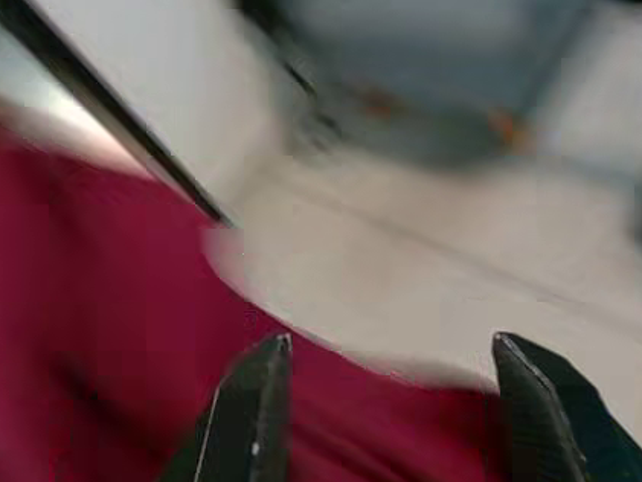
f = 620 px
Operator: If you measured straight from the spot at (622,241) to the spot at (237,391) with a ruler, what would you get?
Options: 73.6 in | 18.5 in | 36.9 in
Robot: 36.9 in
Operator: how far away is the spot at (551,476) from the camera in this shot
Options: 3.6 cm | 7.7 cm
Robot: 7.7 cm
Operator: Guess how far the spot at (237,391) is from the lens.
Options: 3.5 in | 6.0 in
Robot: 3.5 in
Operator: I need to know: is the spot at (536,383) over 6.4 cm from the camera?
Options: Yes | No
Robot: Yes
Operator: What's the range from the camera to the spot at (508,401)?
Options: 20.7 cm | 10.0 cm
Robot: 10.0 cm
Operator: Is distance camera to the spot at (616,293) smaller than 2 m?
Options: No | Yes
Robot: Yes
